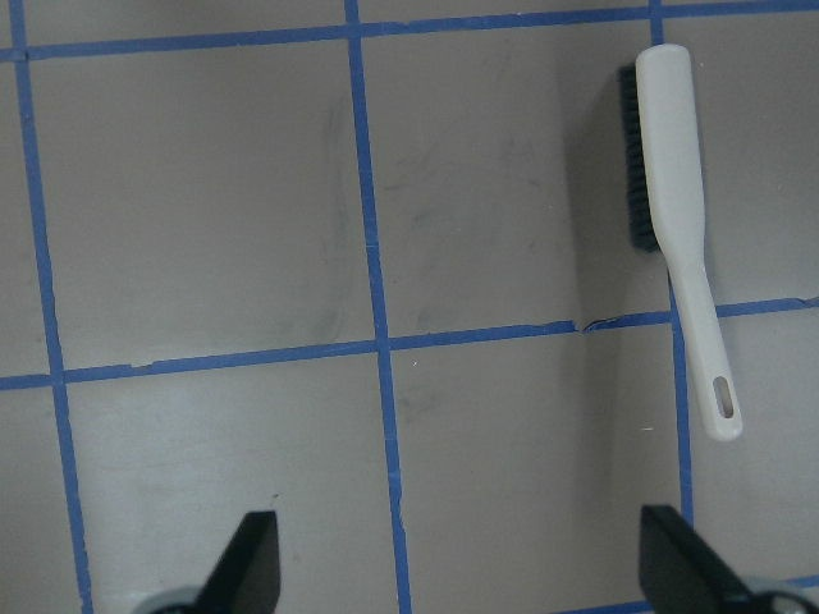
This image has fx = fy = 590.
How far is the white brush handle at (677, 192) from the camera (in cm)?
41.0
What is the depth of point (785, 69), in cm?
47.7
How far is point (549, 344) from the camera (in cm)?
47.5
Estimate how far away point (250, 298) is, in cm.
45.5
